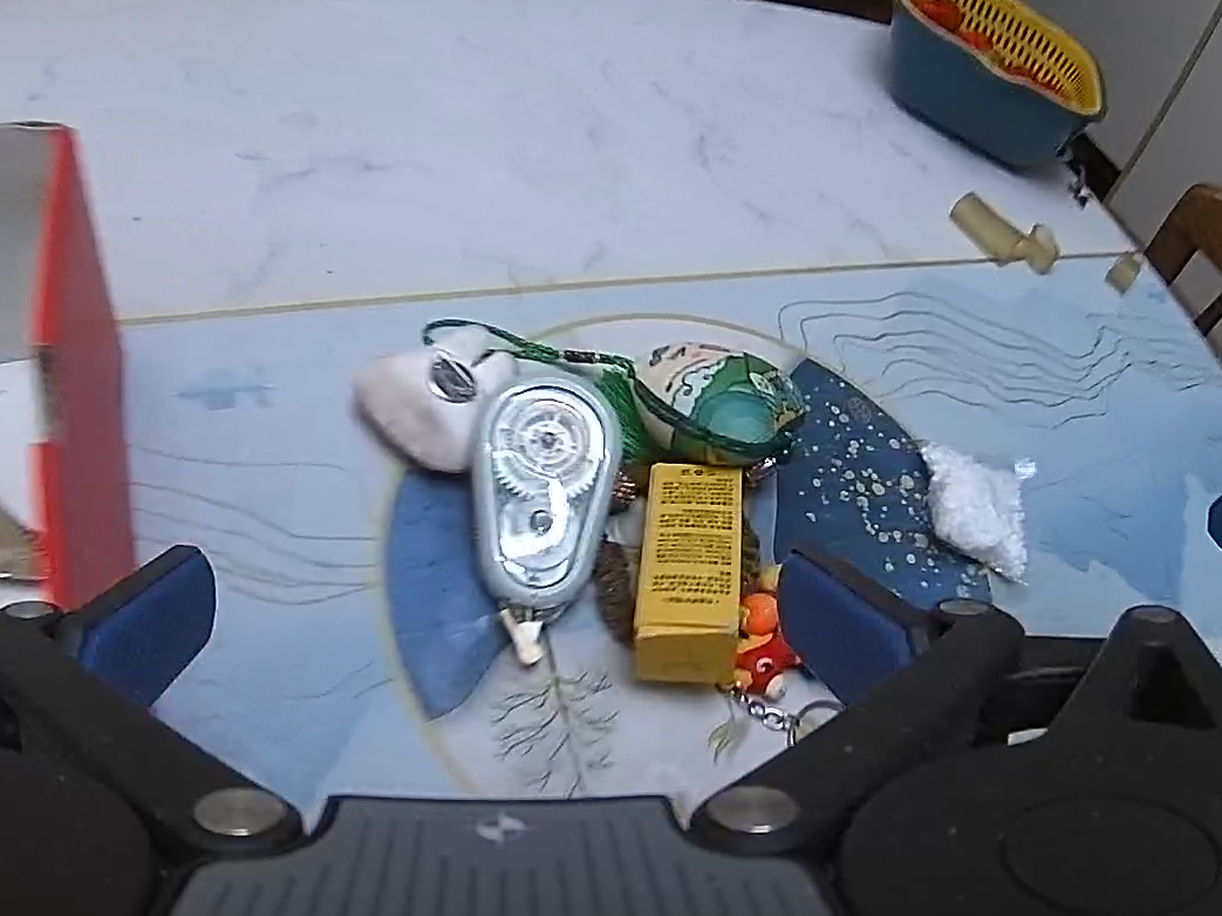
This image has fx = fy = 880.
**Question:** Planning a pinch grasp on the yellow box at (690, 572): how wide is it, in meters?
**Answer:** Around 0.032 meters, I'd say.

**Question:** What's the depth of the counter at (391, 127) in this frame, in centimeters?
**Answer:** Approximately 44.8 centimeters.

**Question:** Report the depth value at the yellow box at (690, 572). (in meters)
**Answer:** Depth: 0.257 meters.

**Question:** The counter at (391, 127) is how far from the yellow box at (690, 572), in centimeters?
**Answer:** My estimate is 28.8 centimeters.

